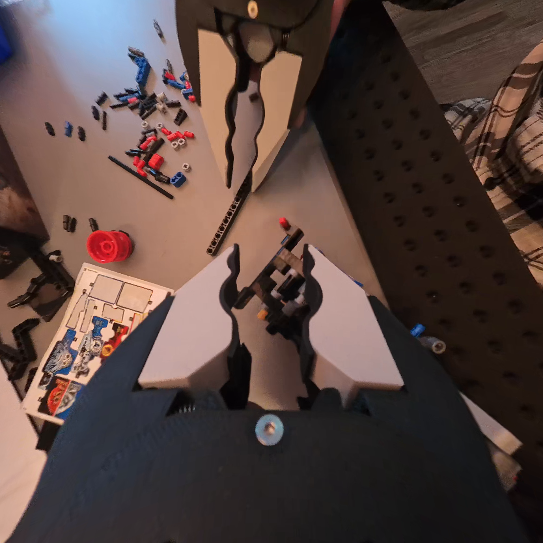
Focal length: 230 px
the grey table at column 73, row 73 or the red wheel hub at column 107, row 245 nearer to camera the red wheel hub
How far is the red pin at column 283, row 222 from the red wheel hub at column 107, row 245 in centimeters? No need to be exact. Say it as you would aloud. eighteen centimetres
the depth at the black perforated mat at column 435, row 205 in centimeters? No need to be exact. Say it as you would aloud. eighteen centimetres
